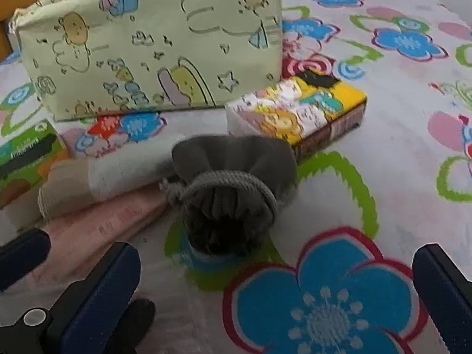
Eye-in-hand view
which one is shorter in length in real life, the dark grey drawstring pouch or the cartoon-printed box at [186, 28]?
the dark grey drawstring pouch

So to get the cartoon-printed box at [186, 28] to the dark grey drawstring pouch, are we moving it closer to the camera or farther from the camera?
closer

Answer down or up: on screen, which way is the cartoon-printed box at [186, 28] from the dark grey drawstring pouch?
up

